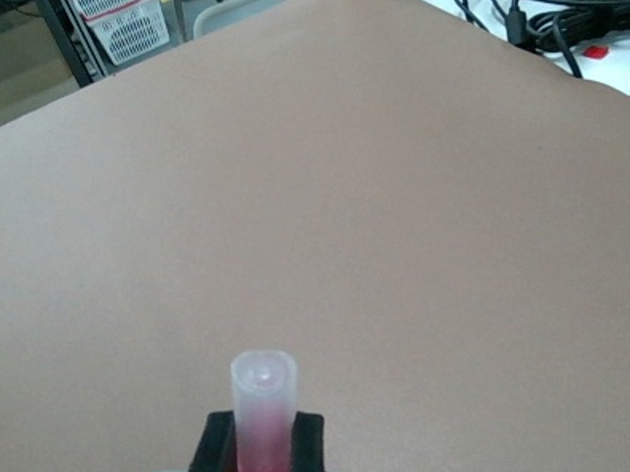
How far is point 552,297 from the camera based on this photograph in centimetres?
38.3

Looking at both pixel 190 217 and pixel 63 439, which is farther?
pixel 190 217

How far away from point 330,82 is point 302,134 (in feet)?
0.293

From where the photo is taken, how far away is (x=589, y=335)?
1.173 ft

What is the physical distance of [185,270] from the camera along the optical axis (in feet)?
1.575

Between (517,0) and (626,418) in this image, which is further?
(517,0)

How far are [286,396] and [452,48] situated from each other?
1.814 feet

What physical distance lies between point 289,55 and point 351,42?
7.2cm

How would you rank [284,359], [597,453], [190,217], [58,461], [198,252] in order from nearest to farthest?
[284,359], [597,453], [58,461], [198,252], [190,217]

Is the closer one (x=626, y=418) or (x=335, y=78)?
(x=626, y=418)

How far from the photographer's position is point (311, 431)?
0.151 metres

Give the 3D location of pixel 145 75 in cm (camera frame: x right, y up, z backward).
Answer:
(-20.7, 19.6, -75.5)

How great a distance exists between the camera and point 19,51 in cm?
243.0

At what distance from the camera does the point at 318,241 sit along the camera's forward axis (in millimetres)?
468

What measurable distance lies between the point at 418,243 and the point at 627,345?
150mm

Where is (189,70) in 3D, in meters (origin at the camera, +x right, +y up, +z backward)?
(-0.150, 0.196, -0.734)

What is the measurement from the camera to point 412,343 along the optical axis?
0.382 meters

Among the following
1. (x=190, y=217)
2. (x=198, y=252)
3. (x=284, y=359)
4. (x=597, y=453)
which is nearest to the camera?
(x=284, y=359)

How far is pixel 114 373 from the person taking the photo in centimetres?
42.0

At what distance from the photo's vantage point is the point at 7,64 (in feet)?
8.034

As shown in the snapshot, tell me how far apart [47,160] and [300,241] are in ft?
1.133

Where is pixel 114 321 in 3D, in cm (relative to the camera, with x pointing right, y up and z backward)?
(-15.0, -6.4, -45.7)

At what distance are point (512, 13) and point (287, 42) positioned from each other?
0.831 feet
